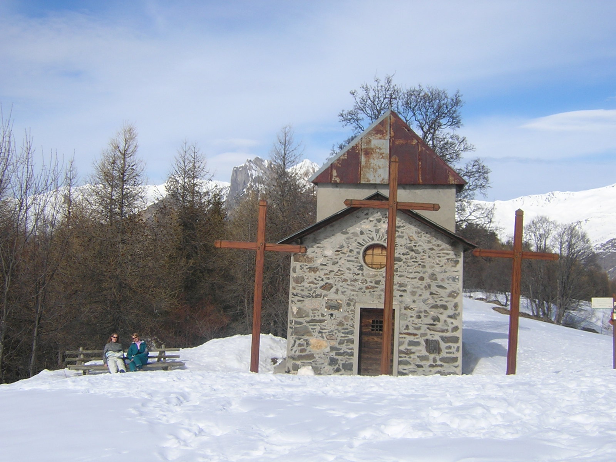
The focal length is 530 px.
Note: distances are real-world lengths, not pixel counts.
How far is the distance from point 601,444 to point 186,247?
26778mm

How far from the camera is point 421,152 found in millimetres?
16234

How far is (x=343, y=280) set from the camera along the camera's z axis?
1392 centimetres

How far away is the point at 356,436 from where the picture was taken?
5.80m

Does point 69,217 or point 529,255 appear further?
point 69,217

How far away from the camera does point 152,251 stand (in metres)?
24.5

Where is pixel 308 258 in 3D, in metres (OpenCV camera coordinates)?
(0.03, 0.74, 14.08)

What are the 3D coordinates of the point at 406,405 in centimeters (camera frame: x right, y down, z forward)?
(133, 234, 714)

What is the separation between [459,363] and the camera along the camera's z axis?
13617 mm

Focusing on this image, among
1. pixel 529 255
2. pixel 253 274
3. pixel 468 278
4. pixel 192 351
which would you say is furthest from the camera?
pixel 468 278

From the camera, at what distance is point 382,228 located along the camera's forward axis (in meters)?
13.9

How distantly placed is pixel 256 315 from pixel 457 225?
51.9 feet

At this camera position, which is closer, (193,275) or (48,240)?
(48,240)

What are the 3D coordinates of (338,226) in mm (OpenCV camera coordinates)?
(795, -127, 13992)

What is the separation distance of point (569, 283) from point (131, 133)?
35.9 metres

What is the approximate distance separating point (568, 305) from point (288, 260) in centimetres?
2690

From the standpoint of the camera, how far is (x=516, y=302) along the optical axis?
1157 centimetres

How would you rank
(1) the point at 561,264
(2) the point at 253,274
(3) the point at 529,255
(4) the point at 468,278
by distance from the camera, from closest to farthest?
(3) the point at 529,255 → (2) the point at 253,274 → (1) the point at 561,264 → (4) the point at 468,278

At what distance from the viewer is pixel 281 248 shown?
1307 cm

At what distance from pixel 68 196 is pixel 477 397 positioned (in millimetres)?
20507

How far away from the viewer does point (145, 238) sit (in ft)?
80.2

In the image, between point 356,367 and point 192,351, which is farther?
point 192,351

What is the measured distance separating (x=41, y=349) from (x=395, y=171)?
17486 millimetres
